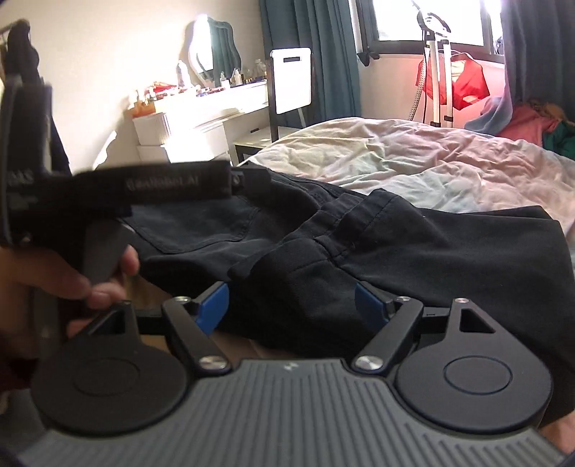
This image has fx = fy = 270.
Along the camera's viewing axis, the spot at pixel <262, 342> is 214 millimetres out.
The estimated depth of the spot at pixel <242, 123> from the camera is 1845 millimetres.
The estimated depth of the spot at pixel <313, 257> from the camera is 221 millimetres.
